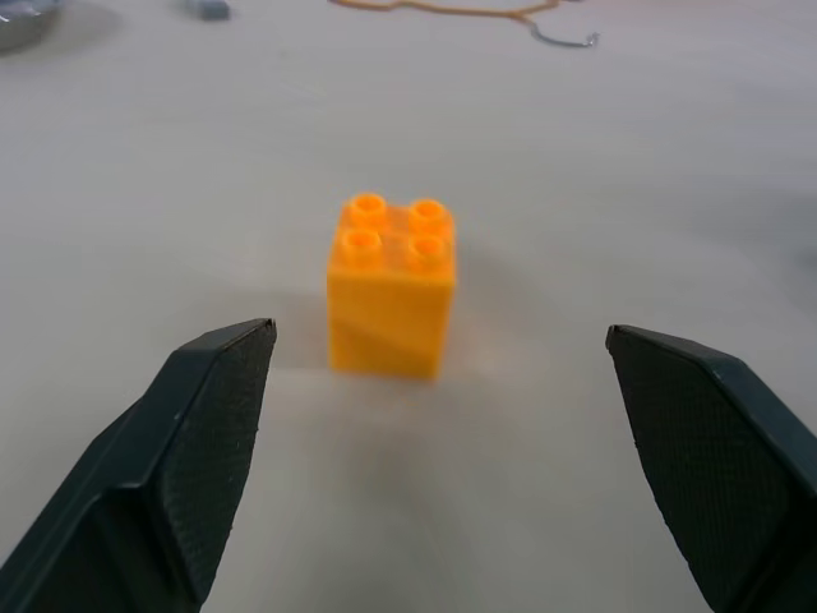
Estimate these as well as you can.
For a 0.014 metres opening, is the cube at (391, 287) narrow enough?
no
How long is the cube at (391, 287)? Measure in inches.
2.0
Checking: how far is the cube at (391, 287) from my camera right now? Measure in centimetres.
13.3
